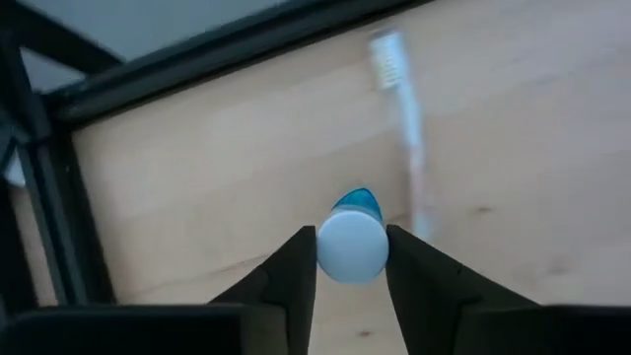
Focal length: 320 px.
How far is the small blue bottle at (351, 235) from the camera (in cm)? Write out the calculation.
Actual size ≈ 2.1 cm
Endpoints: (316, 235), (386, 235)
Size in the image = 386 - 316 = 70 px
Distance from the camera = focal length · actual size / size in the image = 320 · 2.1 / 70 = 9.6 cm
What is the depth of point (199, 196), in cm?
18.9
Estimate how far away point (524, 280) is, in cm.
17.1
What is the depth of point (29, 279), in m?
0.186
